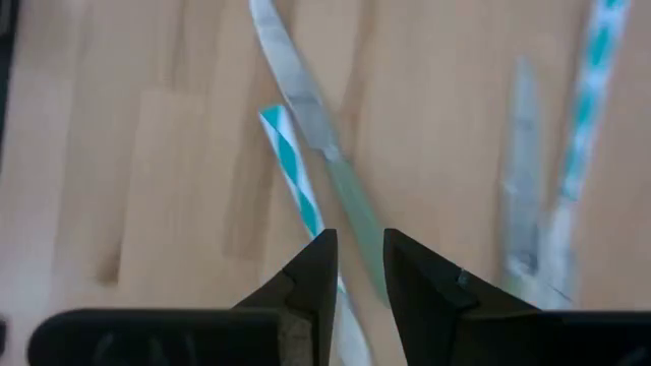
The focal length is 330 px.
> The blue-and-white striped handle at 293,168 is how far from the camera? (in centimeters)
19.5 cm.
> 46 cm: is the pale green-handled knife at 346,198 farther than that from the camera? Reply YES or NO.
NO.
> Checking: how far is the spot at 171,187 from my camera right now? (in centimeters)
20.8 cm.
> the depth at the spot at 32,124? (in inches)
8.5 in.
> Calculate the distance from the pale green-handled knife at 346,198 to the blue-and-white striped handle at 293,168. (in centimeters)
3.6 cm.
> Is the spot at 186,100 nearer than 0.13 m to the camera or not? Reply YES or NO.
NO.
